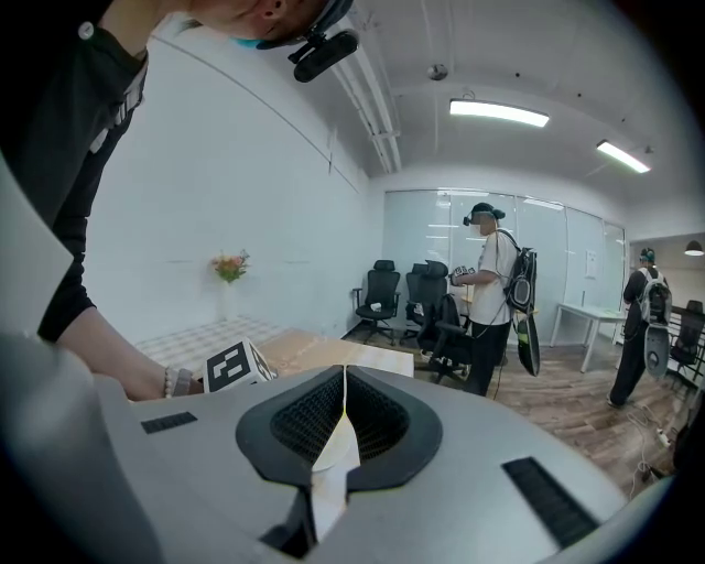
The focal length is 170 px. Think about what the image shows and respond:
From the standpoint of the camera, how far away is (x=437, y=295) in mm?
1459

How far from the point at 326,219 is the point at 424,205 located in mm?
1640

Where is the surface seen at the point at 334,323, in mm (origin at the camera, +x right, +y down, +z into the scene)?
(-180, 482, 1902)

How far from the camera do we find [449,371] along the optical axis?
53.68 inches

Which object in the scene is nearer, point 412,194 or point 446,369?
point 446,369

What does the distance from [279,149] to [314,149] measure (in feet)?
1.474

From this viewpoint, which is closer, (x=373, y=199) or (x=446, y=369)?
(x=446, y=369)

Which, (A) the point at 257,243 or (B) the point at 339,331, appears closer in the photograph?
(A) the point at 257,243

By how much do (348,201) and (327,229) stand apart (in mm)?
629

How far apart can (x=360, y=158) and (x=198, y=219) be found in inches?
91.95

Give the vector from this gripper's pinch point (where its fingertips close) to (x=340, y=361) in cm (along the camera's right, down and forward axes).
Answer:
(-2.2, 21.2, 41.4)

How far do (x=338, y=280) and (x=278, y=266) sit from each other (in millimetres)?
903

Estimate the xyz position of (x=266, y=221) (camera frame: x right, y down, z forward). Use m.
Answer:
(-0.518, -0.371, 0.938)

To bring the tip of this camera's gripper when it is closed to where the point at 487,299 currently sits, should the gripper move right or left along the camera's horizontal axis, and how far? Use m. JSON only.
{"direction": "right", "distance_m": 0.866}

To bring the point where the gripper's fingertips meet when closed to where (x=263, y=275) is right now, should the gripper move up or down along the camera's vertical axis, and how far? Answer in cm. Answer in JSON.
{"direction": "up", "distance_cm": 9.0}

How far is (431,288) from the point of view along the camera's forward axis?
142.8 cm

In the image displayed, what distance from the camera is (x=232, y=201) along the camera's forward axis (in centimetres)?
71.5

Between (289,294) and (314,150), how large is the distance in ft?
4.127

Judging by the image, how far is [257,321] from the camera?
0.783m

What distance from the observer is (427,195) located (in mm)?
2233

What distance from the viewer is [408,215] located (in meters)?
2.388

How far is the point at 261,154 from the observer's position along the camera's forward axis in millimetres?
798

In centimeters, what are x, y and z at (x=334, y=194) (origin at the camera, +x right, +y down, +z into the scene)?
(-16.1, -91.0, 161.5)

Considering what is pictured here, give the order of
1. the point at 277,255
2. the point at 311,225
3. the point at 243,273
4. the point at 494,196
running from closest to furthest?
the point at 243,273
the point at 277,255
the point at 311,225
the point at 494,196

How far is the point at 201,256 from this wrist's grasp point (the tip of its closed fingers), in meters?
0.860

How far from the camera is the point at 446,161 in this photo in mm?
2018

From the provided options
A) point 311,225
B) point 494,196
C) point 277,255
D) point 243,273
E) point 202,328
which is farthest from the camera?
point 494,196
